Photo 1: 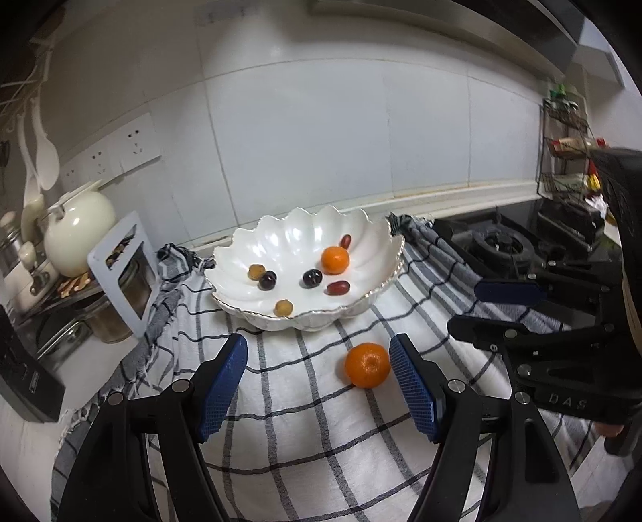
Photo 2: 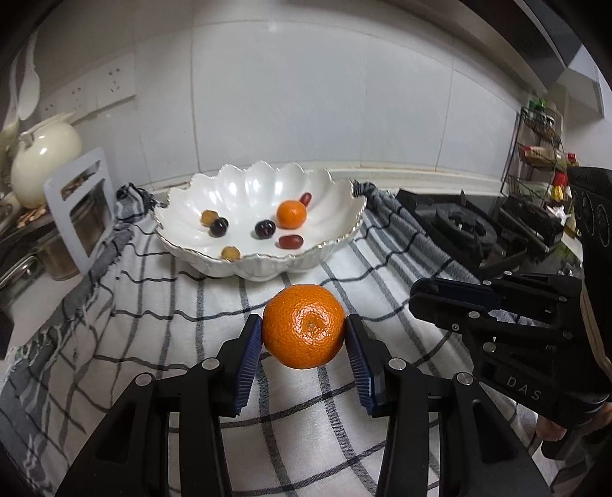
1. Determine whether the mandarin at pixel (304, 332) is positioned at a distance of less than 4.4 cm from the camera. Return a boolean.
False
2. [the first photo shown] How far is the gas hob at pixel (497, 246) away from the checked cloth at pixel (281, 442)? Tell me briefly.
About 41 cm.
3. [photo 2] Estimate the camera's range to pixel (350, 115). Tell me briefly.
Maybe 40 cm.
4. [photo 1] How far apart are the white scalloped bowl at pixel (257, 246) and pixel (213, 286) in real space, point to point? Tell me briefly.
Roughly 14 cm in a straight line.
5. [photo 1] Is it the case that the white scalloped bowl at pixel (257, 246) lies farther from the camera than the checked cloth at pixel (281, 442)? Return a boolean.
True
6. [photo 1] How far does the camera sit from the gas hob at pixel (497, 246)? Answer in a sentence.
I'd estimate 32 cm.
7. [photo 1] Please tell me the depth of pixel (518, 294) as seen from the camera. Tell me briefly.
Looks like 13 cm.
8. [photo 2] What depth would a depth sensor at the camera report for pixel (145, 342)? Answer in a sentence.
I'd estimate 19 cm.
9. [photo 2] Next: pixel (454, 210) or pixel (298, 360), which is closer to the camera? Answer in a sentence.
The closer one is pixel (298, 360).
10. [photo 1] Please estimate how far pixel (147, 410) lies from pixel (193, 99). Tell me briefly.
Straight line: 45 cm.
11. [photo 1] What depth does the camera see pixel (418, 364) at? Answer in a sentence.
Its depth is about 9 cm.
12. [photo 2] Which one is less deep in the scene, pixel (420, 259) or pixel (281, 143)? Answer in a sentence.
Pixel (420, 259) is the nearer one.
